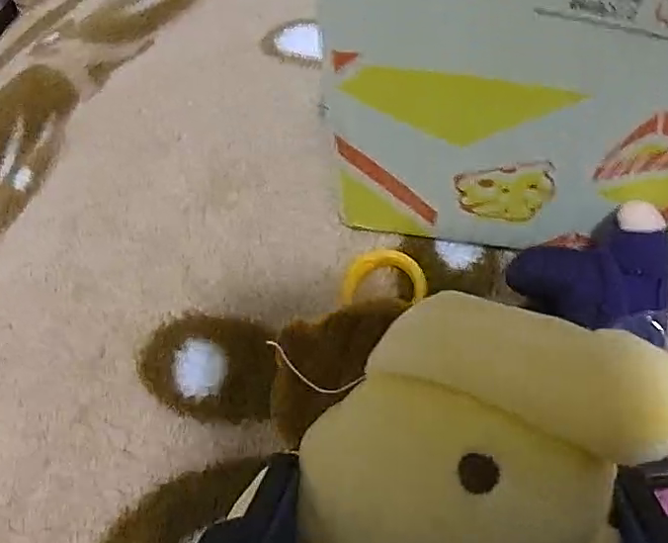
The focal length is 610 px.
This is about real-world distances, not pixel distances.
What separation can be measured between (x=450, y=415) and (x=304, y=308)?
0.097m

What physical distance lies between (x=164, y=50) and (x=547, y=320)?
0.240m

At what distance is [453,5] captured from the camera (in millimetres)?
120

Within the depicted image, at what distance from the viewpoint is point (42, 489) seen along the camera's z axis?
172mm

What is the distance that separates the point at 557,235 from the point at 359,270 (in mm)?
62

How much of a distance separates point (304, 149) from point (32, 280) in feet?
0.382

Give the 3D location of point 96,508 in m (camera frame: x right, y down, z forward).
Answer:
(-0.076, 0.070, 0.167)

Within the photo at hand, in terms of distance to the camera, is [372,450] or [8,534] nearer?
[372,450]

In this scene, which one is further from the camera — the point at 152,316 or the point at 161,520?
the point at 152,316

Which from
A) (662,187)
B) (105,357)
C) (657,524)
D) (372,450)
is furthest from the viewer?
(105,357)

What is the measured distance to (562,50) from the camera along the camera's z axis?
12.2cm

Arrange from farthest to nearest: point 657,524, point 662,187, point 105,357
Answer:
point 105,357 > point 662,187 > point 657,524

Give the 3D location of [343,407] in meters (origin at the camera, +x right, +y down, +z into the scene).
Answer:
(0.001, 0.024, 0.109)

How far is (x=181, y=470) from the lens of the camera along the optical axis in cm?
17.0

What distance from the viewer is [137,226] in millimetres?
216

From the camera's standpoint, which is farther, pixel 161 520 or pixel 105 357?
pixel 105 357

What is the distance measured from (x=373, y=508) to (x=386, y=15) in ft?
0.331

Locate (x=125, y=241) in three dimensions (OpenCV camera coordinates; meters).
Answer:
(-0.076, -0.011, 0.213)

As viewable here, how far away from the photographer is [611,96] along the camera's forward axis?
0.424ft

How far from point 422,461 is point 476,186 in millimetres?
97

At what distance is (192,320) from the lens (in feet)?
0.629

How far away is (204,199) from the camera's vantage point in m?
0.216

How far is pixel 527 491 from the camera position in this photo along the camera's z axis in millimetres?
86
